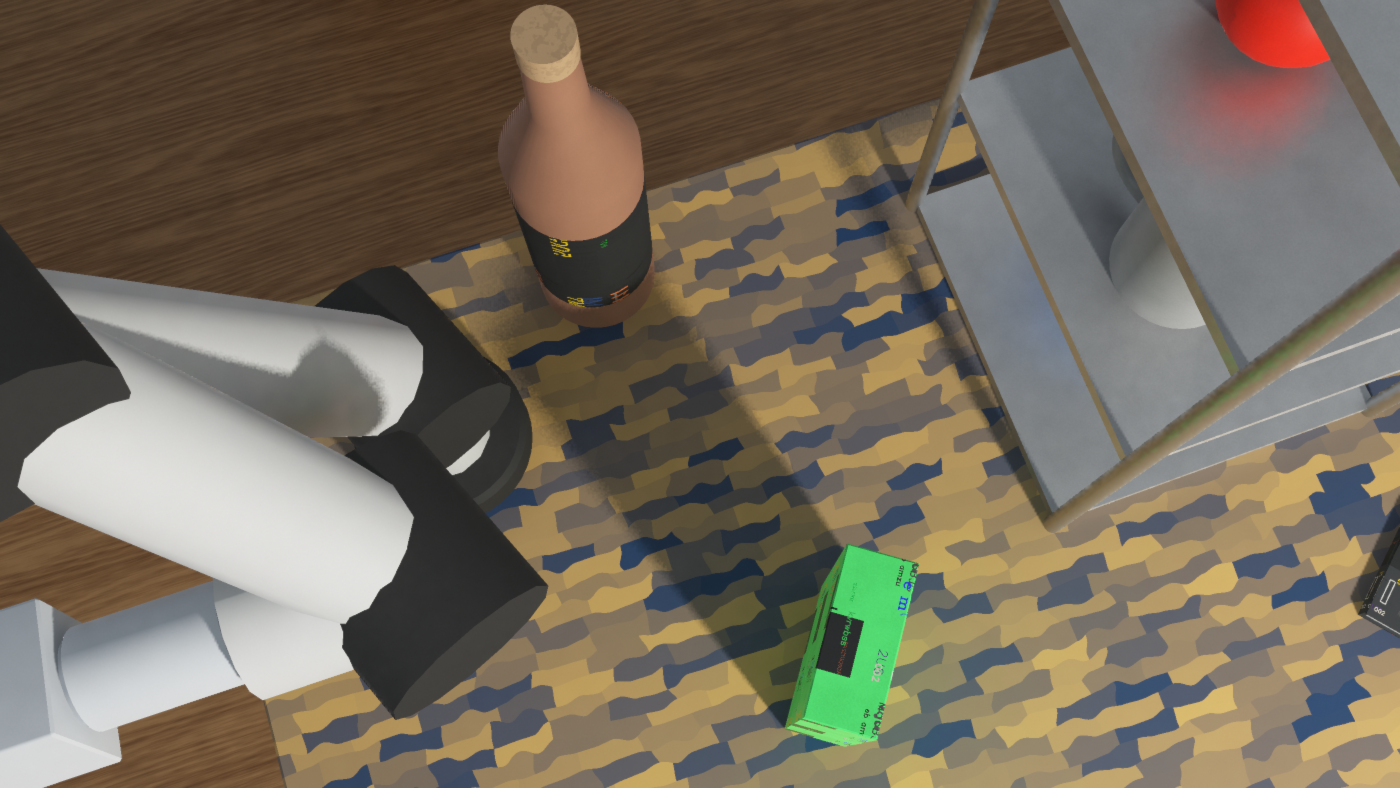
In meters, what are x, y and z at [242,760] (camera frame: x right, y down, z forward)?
(-0.509, 0.407, 1.502)

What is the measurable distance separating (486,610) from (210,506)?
0.11m

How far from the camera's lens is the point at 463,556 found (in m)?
0.54

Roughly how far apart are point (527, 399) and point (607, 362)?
0.06m

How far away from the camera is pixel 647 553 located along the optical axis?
2.772 feet

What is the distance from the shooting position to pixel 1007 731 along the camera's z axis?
2.672 ft

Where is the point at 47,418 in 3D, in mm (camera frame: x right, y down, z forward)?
(-205, 8, 424)

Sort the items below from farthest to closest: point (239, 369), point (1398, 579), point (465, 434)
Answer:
1. point (1398, 579)
2. point (465, 434)
3. point (239, 369)

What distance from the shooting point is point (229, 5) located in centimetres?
175.9

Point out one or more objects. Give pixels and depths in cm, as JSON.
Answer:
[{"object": "box", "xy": [852, 647], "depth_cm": 66.6}]

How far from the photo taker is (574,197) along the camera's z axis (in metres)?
0.70

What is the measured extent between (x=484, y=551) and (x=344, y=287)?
0.21 m

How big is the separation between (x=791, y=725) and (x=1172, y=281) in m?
0.31

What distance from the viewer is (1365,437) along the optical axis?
2.828ft

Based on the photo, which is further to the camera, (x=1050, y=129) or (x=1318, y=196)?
(x=1050, y=129)

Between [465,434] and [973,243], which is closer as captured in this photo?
[465,434]

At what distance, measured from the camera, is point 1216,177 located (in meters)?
0.57

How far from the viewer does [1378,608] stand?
82.3 centimetres
